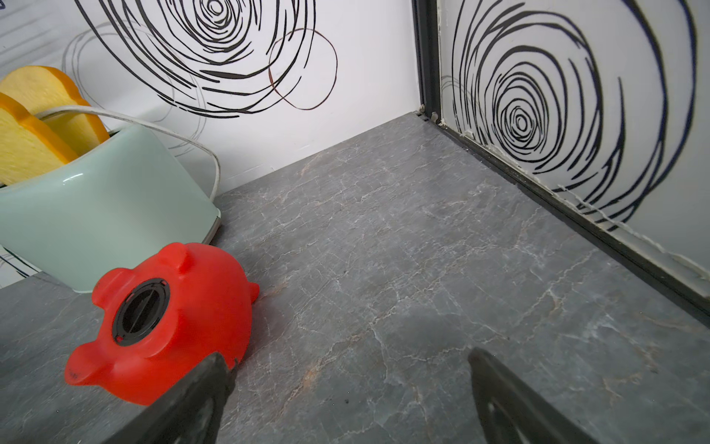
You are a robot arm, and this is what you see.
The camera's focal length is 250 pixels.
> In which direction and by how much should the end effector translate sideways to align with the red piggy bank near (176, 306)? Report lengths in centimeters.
11.7cm to the left
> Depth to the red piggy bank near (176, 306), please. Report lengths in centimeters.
roughly 16.8cm
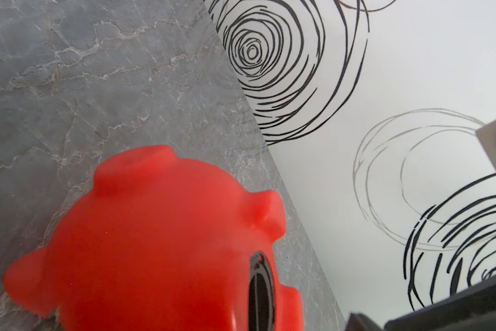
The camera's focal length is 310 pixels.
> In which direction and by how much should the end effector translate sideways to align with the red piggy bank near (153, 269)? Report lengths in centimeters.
1.6cm to the left
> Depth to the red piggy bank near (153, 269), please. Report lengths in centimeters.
roughly 9.5cm
